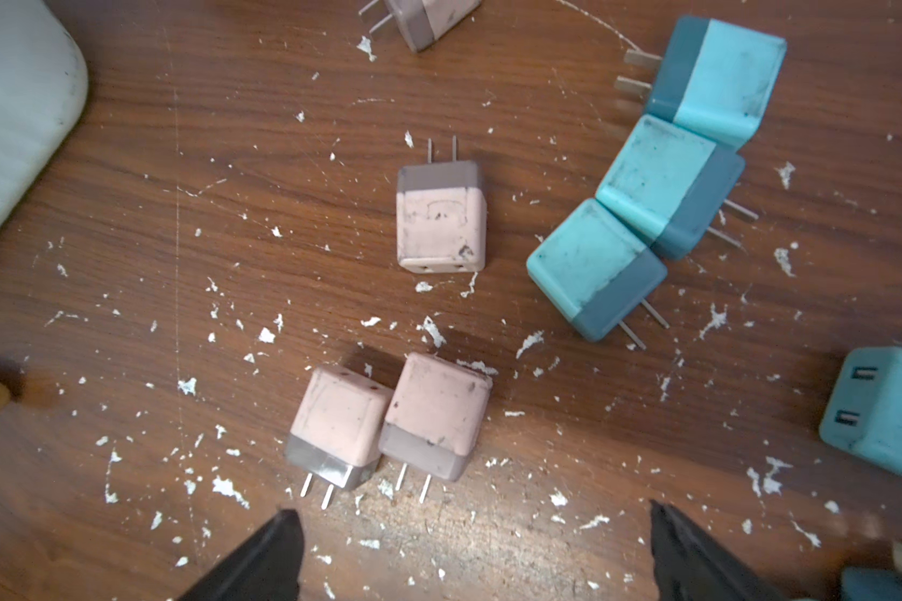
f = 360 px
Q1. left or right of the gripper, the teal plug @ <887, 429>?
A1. right

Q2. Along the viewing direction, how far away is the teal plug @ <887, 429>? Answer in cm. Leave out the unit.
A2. 13.1

